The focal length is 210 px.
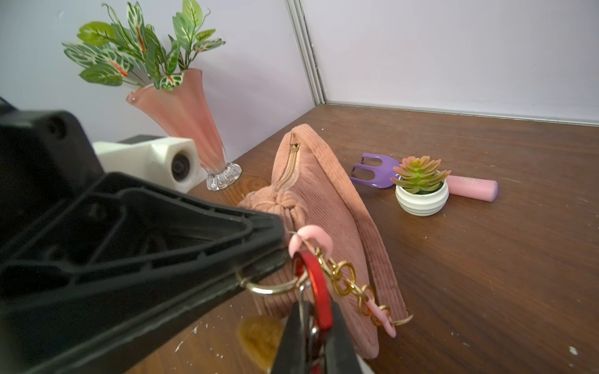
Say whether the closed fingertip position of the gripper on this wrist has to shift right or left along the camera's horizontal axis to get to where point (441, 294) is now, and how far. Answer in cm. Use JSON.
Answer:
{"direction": "right", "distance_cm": 13.8}

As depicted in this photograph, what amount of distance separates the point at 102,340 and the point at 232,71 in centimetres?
69.2

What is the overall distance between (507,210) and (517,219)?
1.6cm

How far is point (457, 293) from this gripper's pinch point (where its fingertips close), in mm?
198

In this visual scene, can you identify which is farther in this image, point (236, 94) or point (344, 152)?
point (236, 94)

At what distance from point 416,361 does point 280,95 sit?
726mm

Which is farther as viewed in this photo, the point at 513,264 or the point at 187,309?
the point at 513,264

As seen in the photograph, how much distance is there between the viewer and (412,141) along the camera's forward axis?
0.440 metres

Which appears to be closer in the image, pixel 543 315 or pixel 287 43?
pixel 543 315

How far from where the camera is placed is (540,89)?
0.339 metres

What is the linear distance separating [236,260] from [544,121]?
0.524m

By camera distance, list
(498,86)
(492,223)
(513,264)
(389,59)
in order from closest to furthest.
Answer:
(513,264)
(492,223)
(498,86)
(389,59)

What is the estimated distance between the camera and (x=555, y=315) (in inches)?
6.83

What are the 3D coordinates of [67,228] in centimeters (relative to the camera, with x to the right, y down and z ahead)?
(-9.1, 1.4, 7.9)

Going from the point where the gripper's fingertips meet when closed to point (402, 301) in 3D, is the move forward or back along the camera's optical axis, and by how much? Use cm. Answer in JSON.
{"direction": "forward", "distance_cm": 13.0}

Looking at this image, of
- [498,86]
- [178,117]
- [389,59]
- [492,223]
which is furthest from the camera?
[389,59]

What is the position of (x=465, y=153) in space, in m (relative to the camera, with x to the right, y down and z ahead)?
(0.269, -0.055, 0.361)

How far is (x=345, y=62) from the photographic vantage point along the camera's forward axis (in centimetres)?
64.2

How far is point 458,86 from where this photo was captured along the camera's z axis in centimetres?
43.4

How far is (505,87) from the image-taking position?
374mm

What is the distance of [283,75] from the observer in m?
0.719

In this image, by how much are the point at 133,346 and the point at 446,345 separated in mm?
232

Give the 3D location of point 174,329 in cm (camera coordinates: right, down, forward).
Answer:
(-4.7, 4.6, 7.3)

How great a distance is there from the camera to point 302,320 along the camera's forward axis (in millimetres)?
74

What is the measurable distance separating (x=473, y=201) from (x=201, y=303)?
0.334 meters

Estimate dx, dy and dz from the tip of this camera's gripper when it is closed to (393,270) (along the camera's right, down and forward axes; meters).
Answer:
(0.097, 0.038, 0.146)

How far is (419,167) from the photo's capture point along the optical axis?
0.263 m
